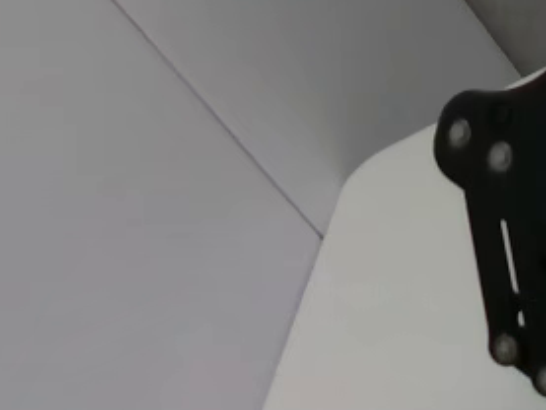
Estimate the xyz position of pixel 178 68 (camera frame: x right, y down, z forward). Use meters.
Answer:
(-0.052, -0.075, 0.657)

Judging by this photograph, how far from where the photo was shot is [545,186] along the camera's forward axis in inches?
6.47

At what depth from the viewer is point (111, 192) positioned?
1.929 feet

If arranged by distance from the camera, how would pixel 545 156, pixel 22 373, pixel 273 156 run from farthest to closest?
pixel 273 156
pixel 22 373
pixel 545 156

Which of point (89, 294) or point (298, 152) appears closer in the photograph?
point (89, 294)

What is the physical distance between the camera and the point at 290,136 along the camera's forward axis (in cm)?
72.0

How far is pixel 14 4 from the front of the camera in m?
0.575

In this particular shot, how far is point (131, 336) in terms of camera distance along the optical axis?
0.571m

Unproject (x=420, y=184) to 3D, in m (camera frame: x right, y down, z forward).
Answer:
(0.083, -0.012, 0.672)

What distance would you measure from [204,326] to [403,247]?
11.3cm

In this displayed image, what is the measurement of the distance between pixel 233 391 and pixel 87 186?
129 mm

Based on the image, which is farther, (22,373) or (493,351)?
(22,373)

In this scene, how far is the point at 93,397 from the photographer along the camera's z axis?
21.39 inches

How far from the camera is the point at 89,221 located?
57.2 centimetres

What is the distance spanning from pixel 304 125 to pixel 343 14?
12.0 cm

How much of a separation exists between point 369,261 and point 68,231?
17.6cm

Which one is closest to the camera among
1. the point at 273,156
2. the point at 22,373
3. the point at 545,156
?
the point at 545,156

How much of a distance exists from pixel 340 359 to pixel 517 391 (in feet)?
0.473

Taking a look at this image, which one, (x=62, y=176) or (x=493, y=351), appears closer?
(x=493, y=351)

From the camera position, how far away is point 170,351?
0.589 meters

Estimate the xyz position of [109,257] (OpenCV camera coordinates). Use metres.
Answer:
(-0.078, 0.025, 0.575)

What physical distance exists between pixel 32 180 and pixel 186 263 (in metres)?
0.100

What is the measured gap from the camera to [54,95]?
0.577m
